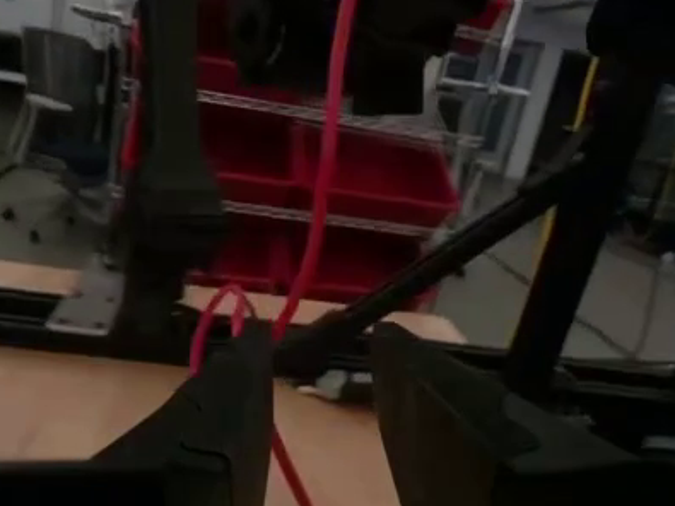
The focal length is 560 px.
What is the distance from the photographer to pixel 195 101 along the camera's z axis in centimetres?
43.8

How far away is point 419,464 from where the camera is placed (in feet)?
0.272

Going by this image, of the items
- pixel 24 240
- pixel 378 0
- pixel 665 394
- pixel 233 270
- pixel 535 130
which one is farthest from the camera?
pixel 535 130

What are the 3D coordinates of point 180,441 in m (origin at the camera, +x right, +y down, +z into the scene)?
(-0.017, 0.021, 0.060)

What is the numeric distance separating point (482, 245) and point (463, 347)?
150 millimetres

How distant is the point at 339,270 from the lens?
2.026 metres

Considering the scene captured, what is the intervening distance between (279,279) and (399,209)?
478mm

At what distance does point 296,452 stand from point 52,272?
0.360 m

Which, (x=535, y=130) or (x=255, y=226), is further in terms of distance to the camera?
(x=535, y=130)

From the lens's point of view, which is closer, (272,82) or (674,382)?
(272,82)

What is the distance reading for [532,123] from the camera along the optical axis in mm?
4209

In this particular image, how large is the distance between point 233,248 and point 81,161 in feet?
4.055

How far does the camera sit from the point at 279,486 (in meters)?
0.363

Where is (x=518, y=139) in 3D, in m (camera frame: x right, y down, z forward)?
(1.311, -0.833, 4.209)

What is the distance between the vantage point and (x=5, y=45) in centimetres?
392.8

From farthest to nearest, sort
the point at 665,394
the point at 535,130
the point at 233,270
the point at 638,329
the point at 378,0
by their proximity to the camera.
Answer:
the point at 535,130 > the point at 638,329 > the point at 233,270 > the point at 665,394 > the point at 378,0

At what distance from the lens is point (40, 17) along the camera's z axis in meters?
3.757

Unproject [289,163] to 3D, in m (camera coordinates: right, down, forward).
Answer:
(-0.169, -0.311, 1.913)

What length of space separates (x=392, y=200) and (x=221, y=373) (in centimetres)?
185.9

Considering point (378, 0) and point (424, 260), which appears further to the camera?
point (424, 260)

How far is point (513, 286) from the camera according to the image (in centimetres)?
359.1

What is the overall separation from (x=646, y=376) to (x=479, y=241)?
29.2 centimetres

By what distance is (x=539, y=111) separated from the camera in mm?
4202
